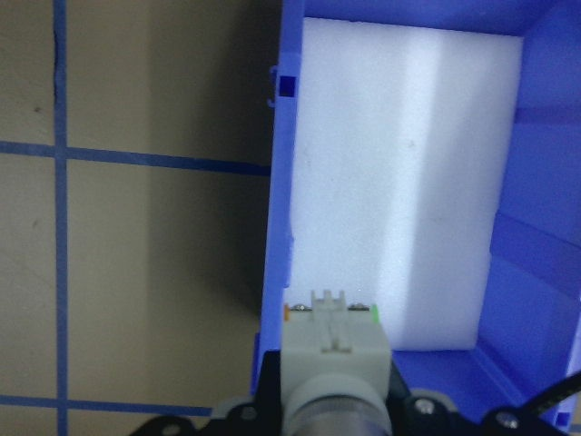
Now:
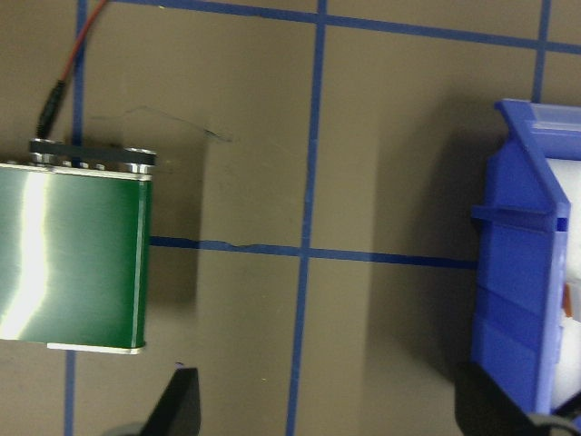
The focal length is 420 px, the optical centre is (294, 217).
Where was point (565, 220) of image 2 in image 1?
[293, 80]
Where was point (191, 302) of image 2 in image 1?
out of view
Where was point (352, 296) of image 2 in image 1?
[128, 210]
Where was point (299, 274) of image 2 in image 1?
[56, 181]
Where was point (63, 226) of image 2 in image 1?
out of view
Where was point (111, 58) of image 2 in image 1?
out of view
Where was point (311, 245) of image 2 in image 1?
[69, 144]
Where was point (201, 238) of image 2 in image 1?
out of view
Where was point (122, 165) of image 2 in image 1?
out of view
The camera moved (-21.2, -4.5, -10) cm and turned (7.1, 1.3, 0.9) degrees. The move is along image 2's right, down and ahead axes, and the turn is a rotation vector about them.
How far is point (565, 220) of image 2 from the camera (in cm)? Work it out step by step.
Match in image 1: (293, 80)
Lens distortion: small
Corrected for the turn = (293, 80) rotated by (-7.1, -1.3, -0.9) degrees = (282, 136)
Parallax in x = 282 − 565 = -283 px
Pixels from centre = 282 − 294 = -12 px
Depth = (focal length × move right − pixels from centre × move ahead) / parallax = (420 × (-21.2) − (-12) × (-10)) / (-283) = (-8904 − 120) / (-283) = -9024 / (-283) = 31.9 cm
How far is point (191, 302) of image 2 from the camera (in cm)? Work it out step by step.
Match in image 1: out of view, so can't triangulate
Depth by eye ≈ 44.2 cm
